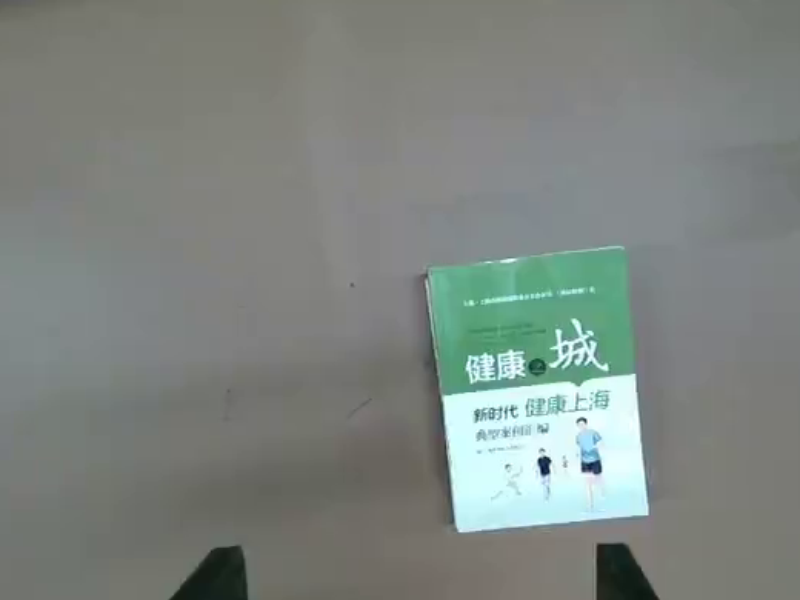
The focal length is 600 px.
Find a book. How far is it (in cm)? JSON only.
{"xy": [534, 340], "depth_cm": 52.4}
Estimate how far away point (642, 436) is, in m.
0.573
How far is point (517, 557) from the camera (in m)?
0.581
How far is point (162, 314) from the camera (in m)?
0.564
